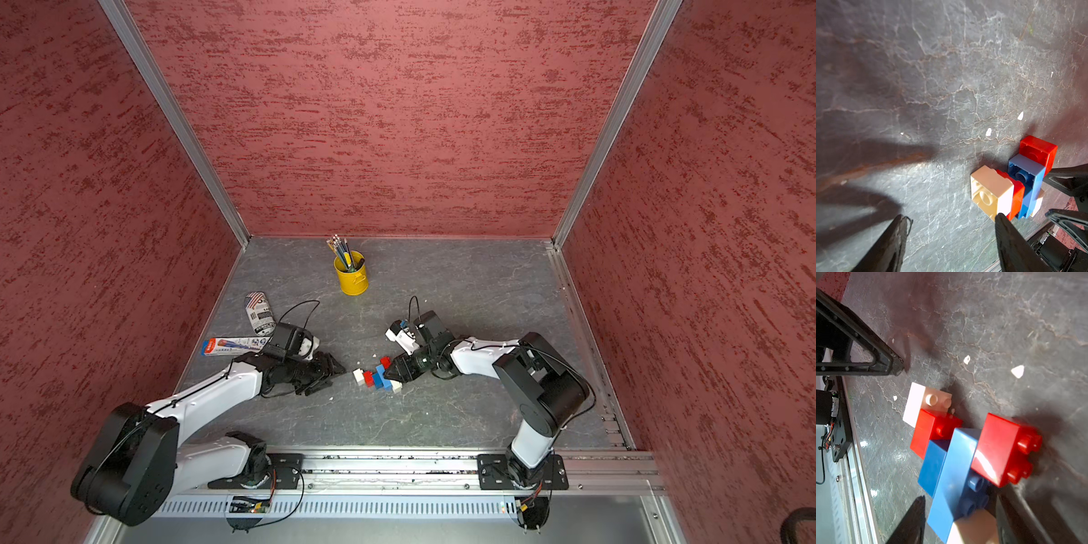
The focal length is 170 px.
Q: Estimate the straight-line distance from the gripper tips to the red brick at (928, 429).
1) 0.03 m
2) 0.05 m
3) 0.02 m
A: 2) 0.05 m
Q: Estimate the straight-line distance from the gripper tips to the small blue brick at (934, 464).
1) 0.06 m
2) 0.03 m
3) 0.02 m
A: 2) 0.03 m
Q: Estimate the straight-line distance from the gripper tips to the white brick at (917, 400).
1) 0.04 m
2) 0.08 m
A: 2) 0.08 m
